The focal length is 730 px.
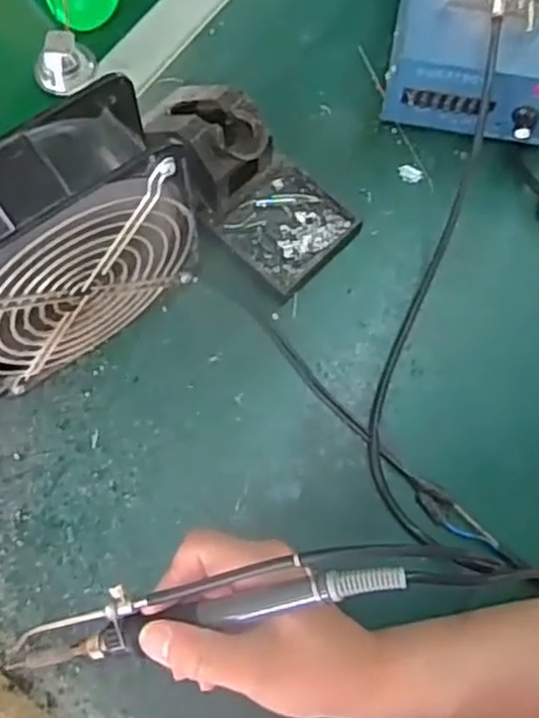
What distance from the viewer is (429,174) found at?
0.496m

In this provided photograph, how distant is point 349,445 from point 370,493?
30 millimetres

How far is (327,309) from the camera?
1.516 ft

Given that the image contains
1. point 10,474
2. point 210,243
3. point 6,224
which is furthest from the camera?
point 210,243

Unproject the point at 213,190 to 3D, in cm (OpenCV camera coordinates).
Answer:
(-3.6, -10.7, 45.7)

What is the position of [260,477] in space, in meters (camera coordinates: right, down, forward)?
(-0.006, 0.067, 0.421)

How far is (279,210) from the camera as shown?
46.9 centimetres

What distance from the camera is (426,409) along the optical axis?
1.460 feet

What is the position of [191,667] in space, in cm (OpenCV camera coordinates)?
(-3.4, 13.1, 31.2)

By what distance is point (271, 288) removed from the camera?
0.463 metres

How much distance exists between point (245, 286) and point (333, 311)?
0.058m

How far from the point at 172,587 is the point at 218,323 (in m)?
0.174

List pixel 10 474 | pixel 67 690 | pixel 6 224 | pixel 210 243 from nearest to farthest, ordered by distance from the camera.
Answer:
1. pixel 6 224
2. pixel 67 690
3. pixel 10 474
4. pixel 210 243

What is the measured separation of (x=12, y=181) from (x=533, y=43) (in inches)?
12.55

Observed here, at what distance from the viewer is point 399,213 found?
0.487 m

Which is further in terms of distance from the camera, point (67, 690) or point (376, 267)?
point (376, 267)

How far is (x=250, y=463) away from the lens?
424mm

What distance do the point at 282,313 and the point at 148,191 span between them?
145mm

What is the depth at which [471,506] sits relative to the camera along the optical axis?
423 millimetres

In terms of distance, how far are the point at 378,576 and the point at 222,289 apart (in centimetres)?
21.4

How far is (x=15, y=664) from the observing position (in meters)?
0.366

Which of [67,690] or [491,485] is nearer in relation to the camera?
[67,690]
